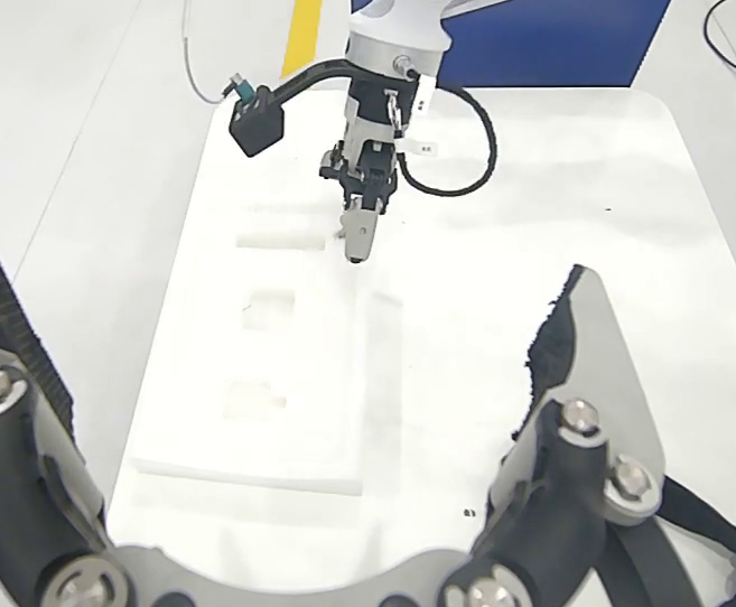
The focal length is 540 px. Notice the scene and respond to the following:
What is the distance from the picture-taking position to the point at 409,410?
515 mm

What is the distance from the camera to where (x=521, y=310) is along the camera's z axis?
1.857 feet

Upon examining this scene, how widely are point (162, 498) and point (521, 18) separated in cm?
70.9

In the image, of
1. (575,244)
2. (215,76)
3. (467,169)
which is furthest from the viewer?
(215,76)

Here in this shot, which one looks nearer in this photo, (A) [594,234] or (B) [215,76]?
(A) [594,234]

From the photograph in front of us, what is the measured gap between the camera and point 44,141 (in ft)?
4.861

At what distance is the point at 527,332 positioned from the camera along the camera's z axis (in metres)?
0.554

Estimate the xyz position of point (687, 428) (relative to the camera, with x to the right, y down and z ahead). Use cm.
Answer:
(27.6, 10.7, 51.1)

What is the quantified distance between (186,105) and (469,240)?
1.272m

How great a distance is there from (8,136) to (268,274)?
147.5 centimetres

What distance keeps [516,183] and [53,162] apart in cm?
138.2

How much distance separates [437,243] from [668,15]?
66.99 inches

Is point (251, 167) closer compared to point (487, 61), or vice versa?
point (251, 167)

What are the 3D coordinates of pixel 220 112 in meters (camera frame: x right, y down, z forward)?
(-0.205, -0.266, 0.710)

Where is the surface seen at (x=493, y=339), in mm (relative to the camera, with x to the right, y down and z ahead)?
(121, 34, 550)

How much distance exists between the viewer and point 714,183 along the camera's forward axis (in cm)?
141.5

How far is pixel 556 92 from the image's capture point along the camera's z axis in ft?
2.368

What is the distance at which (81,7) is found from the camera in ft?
5.943

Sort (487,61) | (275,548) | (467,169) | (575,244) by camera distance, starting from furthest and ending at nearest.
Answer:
(487,61)
(467,169)
(575,244)
(275,548)

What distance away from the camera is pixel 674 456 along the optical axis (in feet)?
1.635

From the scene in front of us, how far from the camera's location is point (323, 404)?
47.5cm

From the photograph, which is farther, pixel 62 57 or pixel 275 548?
pixel 62 57

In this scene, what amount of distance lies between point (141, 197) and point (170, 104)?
370mm
